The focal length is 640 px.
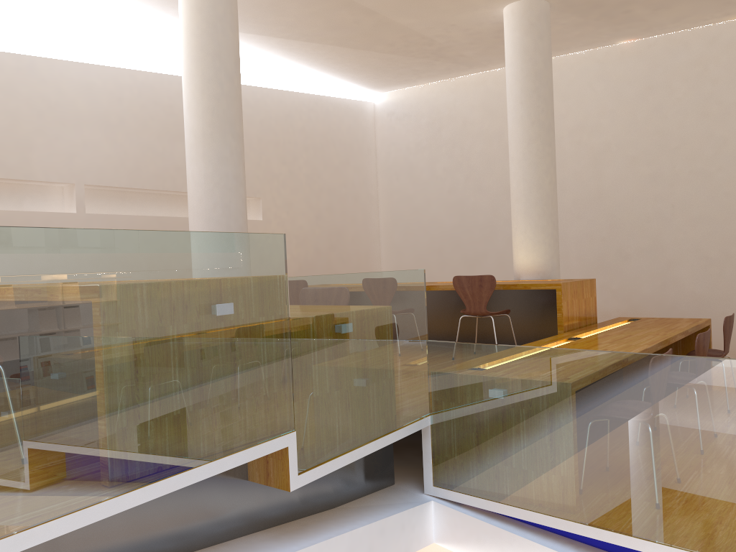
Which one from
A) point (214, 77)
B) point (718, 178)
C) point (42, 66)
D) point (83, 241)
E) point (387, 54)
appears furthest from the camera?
point (387, 54)

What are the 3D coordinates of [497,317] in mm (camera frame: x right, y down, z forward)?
(1221, 391, 6033)

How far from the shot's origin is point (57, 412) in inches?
66.5

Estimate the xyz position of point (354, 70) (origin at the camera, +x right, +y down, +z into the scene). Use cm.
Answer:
(-16, -253, 787)

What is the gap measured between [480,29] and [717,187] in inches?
114

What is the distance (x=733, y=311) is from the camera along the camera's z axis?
6.40m

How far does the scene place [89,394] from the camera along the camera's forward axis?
1.76 metres

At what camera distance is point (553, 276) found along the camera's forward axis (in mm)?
5867

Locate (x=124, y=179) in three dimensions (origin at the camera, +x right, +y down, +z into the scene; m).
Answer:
(-2.30, -0.91, 6.03)

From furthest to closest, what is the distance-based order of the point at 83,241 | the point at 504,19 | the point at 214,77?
1. the point at 504,19
2. the point at 214,77
3. the point at 83,241

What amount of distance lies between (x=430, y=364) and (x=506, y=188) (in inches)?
196

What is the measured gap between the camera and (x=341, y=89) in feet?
28.6

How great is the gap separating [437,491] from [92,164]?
432 cm

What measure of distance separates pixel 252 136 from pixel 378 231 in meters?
2.52

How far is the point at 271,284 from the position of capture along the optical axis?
7.84 ft

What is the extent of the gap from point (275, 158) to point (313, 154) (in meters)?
0.67

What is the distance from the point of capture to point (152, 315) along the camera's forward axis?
1943 mm

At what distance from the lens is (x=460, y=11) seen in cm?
607

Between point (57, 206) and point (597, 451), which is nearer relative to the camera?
point (597, 451)

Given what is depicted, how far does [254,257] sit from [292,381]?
1.69 ft

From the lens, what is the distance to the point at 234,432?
221 centimetres

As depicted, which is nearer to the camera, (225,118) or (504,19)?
(225,118)

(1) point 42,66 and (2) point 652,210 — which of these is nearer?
(1) point 42,66
